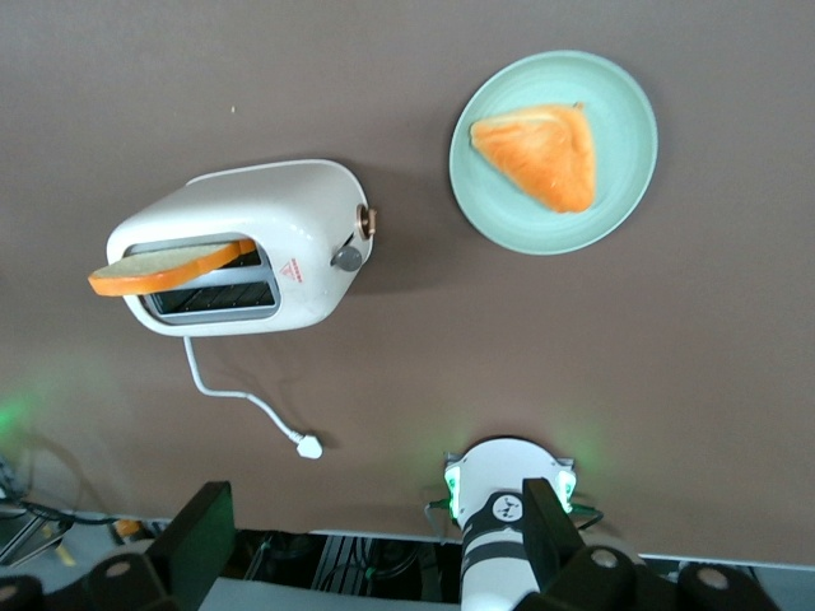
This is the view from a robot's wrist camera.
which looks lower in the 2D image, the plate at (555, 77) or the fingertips the fingertips
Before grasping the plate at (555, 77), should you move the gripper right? yes
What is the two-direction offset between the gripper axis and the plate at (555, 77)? 5.7 inches right and 9.1 inches up
